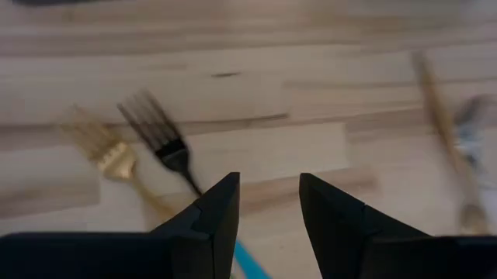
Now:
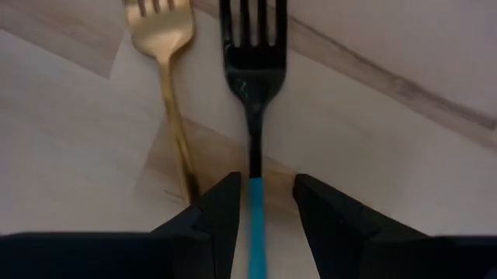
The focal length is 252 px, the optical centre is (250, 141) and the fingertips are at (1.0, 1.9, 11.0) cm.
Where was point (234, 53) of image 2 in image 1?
[158, 152]
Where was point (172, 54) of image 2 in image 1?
[131, 170]
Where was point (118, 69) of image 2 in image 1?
[104, 195]
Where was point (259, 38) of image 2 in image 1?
[167, 139]
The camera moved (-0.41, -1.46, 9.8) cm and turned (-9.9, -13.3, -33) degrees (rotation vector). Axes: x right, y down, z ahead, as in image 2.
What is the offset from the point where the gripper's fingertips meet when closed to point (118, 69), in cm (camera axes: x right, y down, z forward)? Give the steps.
Same point in image 1: (104, 195)
Lens distortion: small
With the camera's turn undone = (104, 195) rotated by (9.9, 13.3, 33) degrees = (178, 86)
Parallax in x = 178 − 118 = 60 px
Pixels from centre = 178 − 250 = -72 px
Depth = (focal length × move right − pixels from centre × move ahead) / parallax = (252 × (-0.41) − (-72) × 9.8) / 60 = (-103.32 − (-705.6)) / 60 = 602.28 / 60 = 10.0 cm
Right of the camera = (x − centre x) × depth / focal length = (118 − 250) × 10.0 / 252 = -5.2 cm
Down from the camera = (y − centre y) × depth / focal length = (69 − 141) × 10.0 / 252 = -2.9 cm
Offset = (right, down, depth) − fingertips = (-5.2, -2.9, 10.0) − (1.0, 1.9, 11.0) = (-6.2, -4.8, -1.0) cm
If I closed now, would that point be between the fingertips? no
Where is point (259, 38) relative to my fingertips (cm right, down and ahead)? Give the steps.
Same point in image 1: (167, 139)
Lens distortion: small
With the camera's turn undone = (167, 139) rotated by (9.9, 13.3, 33) degrees = (250, 70)
Parallax in y = 70 − 38 = 32 px
Pixels from centre = 70 − 141 = -71 px
Depth = (focal length × move down − pixels from centre × move ahead) / parallax = (252 × (-1.46) − (-71) × 9.8) / 32 = (-367.92 − (-695.8)) / 32 = 327.88 / 32 = 10.2 cm
Right of the camera = (x − centre x) × depth / focal length = (259 − 250) × 10.2 / 252 = 0.4 cm
Down from the camera = (y − centre y) × depth / focal length = (38 − 141) × 10.2 / 252 = -4.2 cm
Offset = (right, down, depth) − fingertips = (0.4, -4.2, 10.2) − (1.0, 1.9, 11.0) = (-0.6, -6.1, -0.8) cm
If I closed now, would that point be between the fingertips? no
